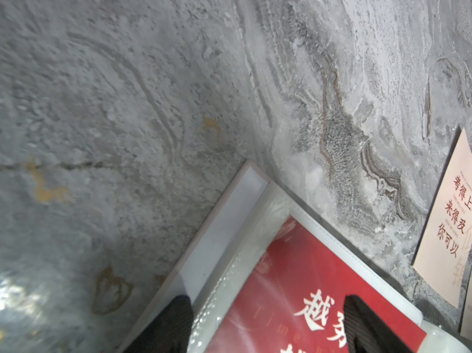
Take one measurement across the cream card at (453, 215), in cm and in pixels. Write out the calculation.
Physical span ≈ 14.2 cm
Opposite edges: (434, 289), (471, 152)
Apparent span = √((471 − 434)² + (289 − 152)²) = 142 px
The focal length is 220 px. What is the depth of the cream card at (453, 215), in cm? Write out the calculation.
Distance = focal length × physical span ÷ apparent span = 220 × 14.2 ÷ 142 = 22.0 cm
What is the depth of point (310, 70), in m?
0.13
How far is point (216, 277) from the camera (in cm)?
10.0
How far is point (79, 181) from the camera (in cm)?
8.0
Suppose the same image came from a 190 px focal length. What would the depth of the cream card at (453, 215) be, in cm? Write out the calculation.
Distance = focal length × physical span ÷ apparent span = 190 × 14.2 ÷ 142 = 19.0 cm
